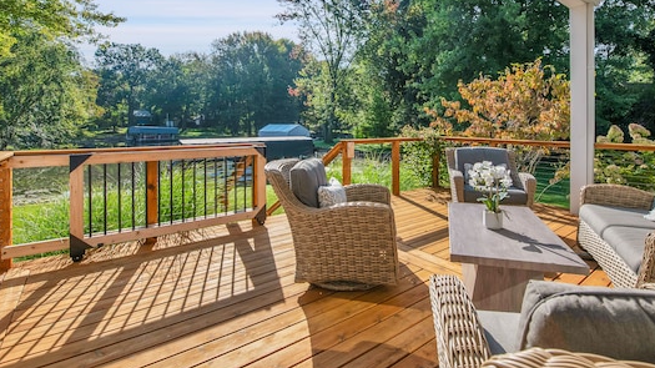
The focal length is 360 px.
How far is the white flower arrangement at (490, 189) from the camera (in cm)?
234.6
